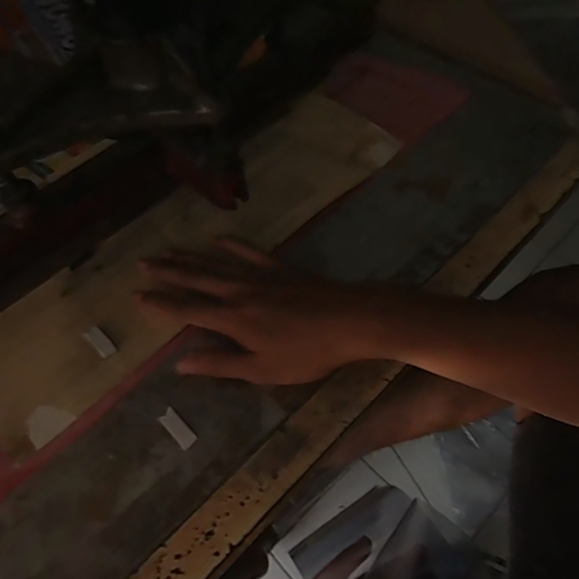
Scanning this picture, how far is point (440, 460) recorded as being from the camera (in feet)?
3.937

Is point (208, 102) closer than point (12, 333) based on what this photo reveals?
Yes

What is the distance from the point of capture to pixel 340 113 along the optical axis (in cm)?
54.8

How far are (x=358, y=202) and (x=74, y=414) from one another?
0.303 metres

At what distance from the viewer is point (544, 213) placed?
0.465m

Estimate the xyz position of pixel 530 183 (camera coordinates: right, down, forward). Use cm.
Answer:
(23.4, -10.3, 48.0)

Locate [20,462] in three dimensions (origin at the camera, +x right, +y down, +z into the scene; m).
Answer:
(-0.186, 0.120, 0.342)

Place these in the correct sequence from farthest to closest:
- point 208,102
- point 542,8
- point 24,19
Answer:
1. point 542,8
2. point 24,19
3. point 208,102

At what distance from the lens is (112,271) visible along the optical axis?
422 mm

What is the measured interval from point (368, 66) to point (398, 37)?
6.2cm

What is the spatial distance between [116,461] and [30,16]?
0.448 m

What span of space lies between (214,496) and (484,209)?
34.3cm

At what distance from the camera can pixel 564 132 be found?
52.6 centimetres

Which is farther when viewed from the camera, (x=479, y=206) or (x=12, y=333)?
(x=479, y=206)

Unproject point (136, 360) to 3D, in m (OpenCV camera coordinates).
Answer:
(-0.116, 0.054, 0.375)

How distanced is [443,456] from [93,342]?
41.15 inches

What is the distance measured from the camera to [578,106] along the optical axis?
540mm

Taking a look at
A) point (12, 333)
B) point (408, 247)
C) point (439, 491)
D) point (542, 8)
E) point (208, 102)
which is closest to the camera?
point (208, 102)

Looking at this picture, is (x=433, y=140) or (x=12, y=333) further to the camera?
(x=433, y=140)

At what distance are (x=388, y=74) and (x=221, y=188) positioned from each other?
12.86 inches

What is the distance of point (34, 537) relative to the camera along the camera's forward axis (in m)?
0.318

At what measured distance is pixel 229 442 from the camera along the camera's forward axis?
13.48 inches

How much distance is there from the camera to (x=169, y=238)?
0.437 metres
